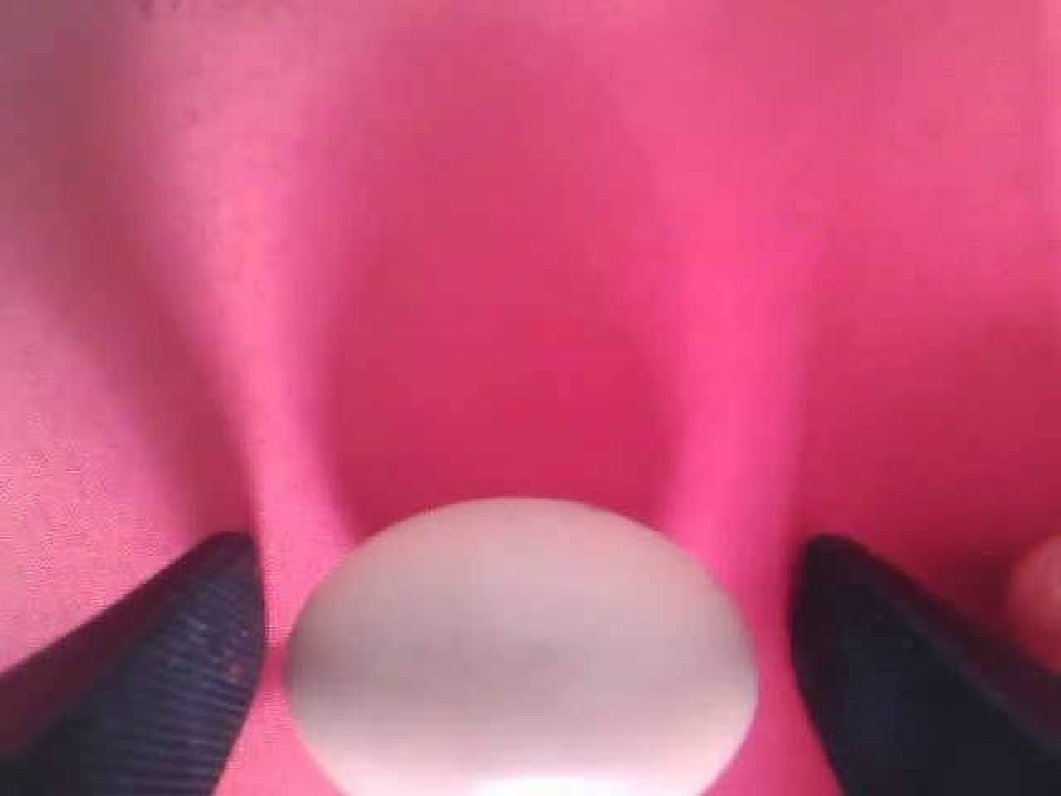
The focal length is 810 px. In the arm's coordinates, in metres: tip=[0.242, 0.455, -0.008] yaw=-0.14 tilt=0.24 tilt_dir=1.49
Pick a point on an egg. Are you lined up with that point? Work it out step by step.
Egg: at (523, 649)
Spot straight below the gripper: (537, 593)
Offset right in the image ≈ -0.002 m
Offset up in the image ≈ 0.007 m (measured parallel to the ground, though from here the point appears below the landing spot)
Image right, in the arm's axes = (cos(yaw), sin(yaw)) = (cos(-0.14), sin(-0.14)) = (0.990, -0.140)
Image up, in the arm's axes = (-sin(yaw), cos(yaw)) = (0.140, 0.990)
Move = offset right · image right + offset up · image up = -0.002 · (0.990, -0.140) + 0.007 · (0.140, 0.990) = (-0.001, 0.007) m
New position = tip + move = (0.242, 0.455) + (-0.001, 0.007) = (0.241, 0.462) m
Length of the move = √((-0.001)² + 0.007²) = 0.007 m
Lined up (within 0.02 m)? 0.007 < 0.02, so yes
